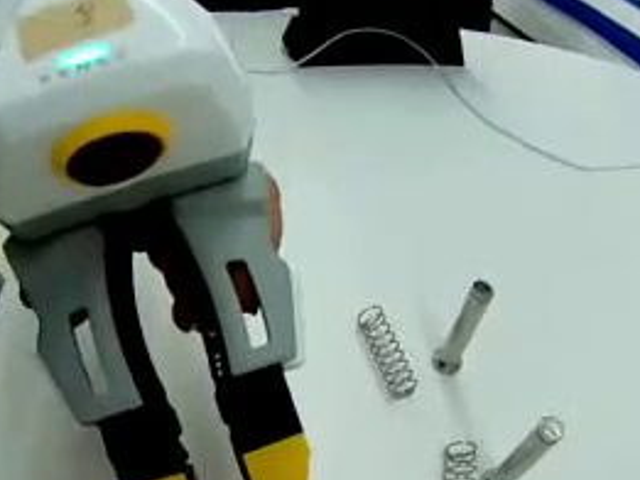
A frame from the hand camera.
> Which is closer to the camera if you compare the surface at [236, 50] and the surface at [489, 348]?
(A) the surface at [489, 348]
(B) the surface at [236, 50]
A
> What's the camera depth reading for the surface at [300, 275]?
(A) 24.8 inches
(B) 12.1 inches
B
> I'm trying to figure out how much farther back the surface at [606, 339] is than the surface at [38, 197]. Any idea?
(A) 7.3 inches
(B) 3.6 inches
A
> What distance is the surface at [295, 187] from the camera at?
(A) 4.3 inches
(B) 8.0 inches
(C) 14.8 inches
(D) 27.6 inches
C
